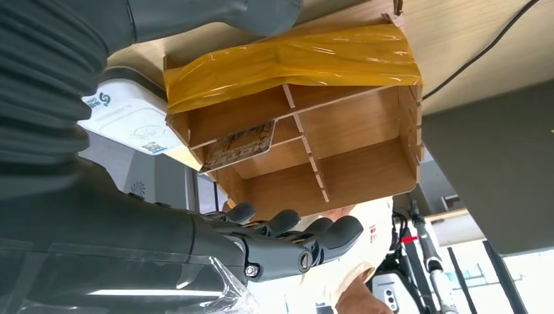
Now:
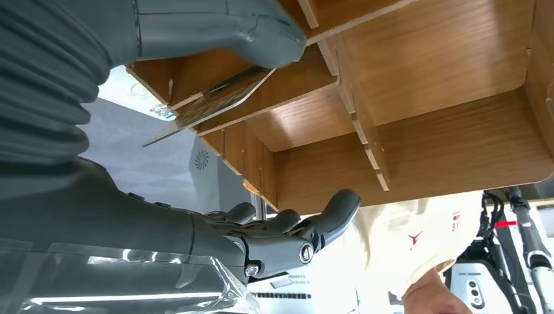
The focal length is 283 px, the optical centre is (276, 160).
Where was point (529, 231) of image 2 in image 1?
[426, 241]
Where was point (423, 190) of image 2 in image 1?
[349, 201]
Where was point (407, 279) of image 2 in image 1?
[338, 288]
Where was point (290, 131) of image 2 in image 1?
[258, 164]
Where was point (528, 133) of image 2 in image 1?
[403, 163]
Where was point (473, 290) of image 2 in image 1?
[389, 298]
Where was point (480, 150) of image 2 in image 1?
[380, 174]
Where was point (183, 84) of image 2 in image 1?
[200, 133]
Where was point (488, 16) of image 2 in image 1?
[377, 100]
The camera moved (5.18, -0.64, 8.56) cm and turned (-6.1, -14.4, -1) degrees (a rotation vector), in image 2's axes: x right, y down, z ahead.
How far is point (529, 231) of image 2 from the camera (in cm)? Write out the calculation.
In image 1: (426, 241)
Lens distortion: small
Corrected for the turn = (426, 241) rotated by (6.1, 14.4, 1) degrees = (526, 225)
Disparity in y = 225 - 231 = -6 px, too small to triangulate
Depth ≈ 146.6 cm
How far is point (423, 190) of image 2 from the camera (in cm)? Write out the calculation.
In image 1: (349, 201)
Lens distortion: small
Corrected for the turn = (349, 201) rotated by (6.1, 14.4, 1) degrees = (430, 175)
Disparity in y = 175 - 190 = -15 px
Pixels from centre = 175 - 160 = 15 px
Depth = (focal length · move down - pixels from centre · move ahead) / disparity = (283 · (-0.64) - 15 · 8.56) / (-15) = (-181.12 - 128.4) / (-15) = -309.52 / (-15) = 20.6 cm
